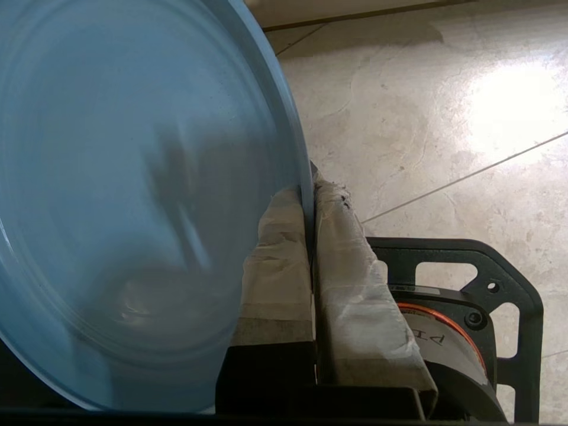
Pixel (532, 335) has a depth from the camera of 0.21 m.
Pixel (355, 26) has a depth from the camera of 0.68 m.
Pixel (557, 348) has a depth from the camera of 0.68 m.
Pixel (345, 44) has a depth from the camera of 0.69 m.
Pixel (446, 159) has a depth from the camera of 0.68 m.
